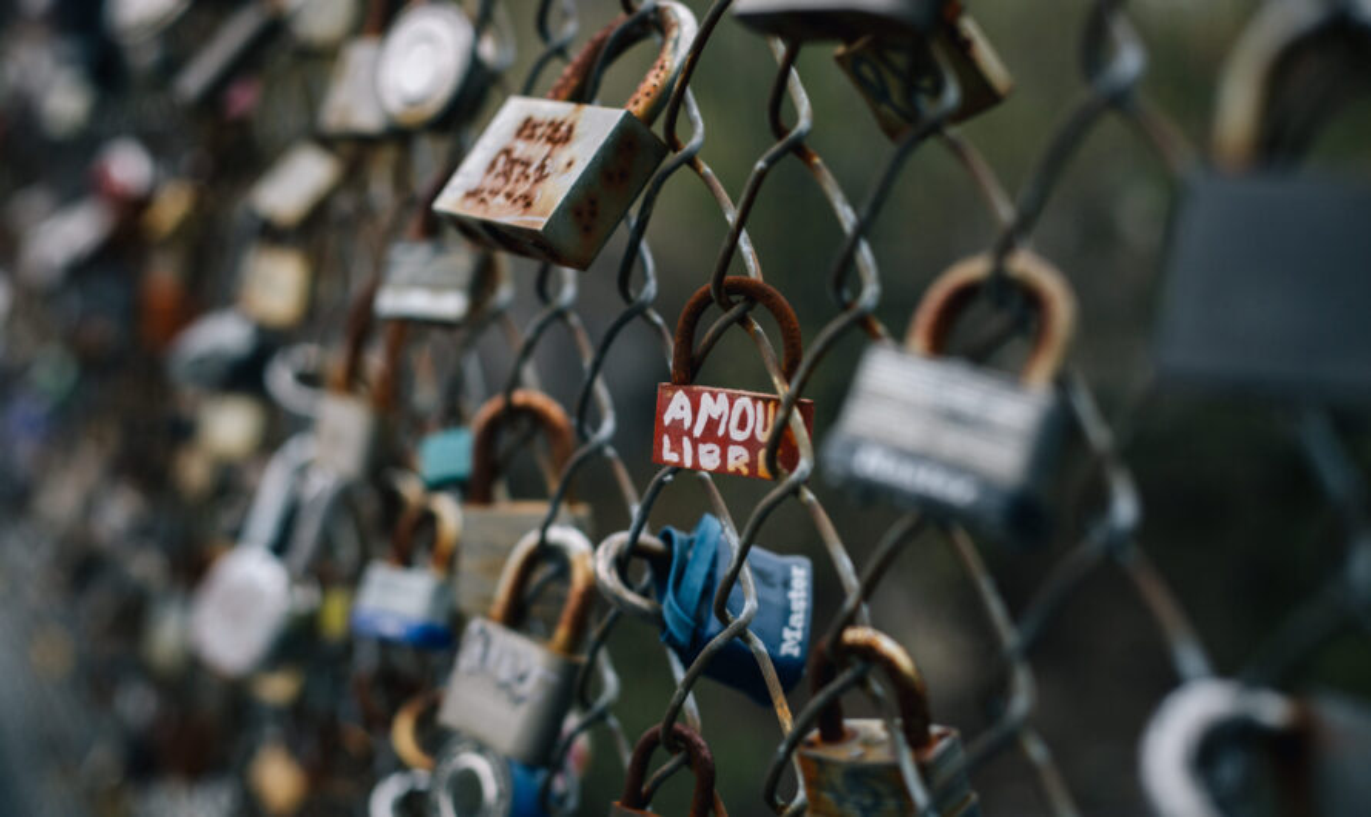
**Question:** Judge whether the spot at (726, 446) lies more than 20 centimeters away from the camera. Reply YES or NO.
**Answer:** YES

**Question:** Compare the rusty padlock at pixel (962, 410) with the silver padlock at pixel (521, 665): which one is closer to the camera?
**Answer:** rusty padlock

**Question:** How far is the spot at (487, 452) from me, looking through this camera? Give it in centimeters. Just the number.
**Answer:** 53

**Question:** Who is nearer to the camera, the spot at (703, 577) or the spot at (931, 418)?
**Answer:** spot at (931, 418)

